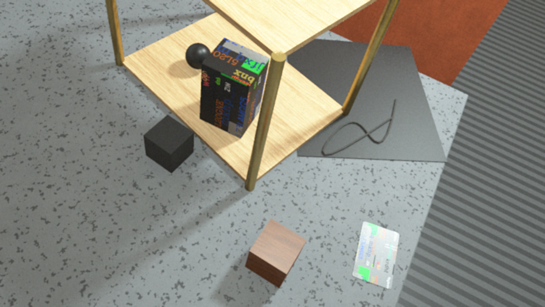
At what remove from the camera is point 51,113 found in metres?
0.681

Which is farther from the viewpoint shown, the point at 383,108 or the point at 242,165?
the point at 383,108

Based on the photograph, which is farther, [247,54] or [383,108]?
[383,108]

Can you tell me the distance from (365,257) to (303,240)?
110mm

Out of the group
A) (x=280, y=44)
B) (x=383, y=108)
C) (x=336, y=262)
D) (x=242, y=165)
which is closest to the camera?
(x=280, y=44)

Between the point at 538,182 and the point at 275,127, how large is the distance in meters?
1.432

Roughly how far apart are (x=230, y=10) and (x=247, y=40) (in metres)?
0.345

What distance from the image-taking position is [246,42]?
0.818 meters

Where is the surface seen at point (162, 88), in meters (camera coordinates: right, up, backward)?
(-0.175, 0.103, -0.729)

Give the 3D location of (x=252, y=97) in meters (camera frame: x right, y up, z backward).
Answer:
(-0.029, 0.078, -0.643)

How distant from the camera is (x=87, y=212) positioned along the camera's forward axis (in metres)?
0.602

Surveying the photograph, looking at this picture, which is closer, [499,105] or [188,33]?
[188,33]

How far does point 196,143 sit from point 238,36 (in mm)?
243

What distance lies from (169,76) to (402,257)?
0.454 meters

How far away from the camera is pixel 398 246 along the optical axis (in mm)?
644

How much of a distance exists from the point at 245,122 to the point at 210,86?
7.7 cm

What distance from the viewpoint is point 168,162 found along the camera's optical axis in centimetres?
63.5

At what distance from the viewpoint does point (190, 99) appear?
2.378 ft

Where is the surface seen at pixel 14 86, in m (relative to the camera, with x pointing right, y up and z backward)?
(-0.392, 0.101, -0.698)

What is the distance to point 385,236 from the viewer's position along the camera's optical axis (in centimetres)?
65.0

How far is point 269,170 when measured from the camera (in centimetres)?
68.0

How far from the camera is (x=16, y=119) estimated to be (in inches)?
26.20

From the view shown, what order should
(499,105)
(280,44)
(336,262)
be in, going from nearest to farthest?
(280,44)
(336,262)
(499,105)
